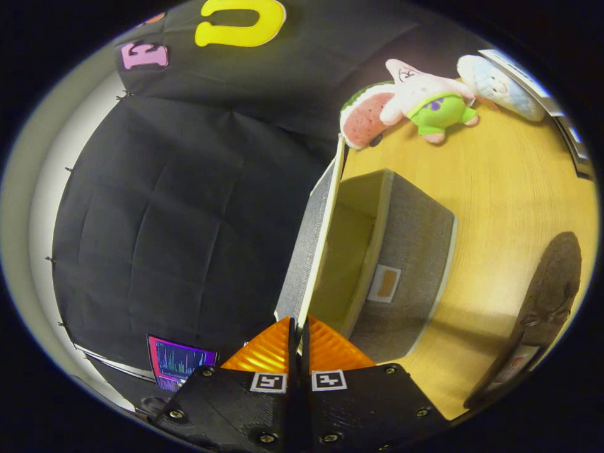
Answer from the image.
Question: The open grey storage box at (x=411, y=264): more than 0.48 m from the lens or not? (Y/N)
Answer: N

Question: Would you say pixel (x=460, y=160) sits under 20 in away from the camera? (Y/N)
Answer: Y

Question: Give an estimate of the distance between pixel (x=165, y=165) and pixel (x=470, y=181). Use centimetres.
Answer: The straight-line distance between pixel (x=165, y=165) and pixel (x=470, y=181) is 105.2 cm.

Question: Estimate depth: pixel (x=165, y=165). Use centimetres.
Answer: From the viewpoint of this photo, pixel (x=165, y=165) is 75.2 cm away.

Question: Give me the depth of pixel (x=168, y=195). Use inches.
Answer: In camera coordinates, pixel (x=168, y=195) has a depth of 30.0 in.

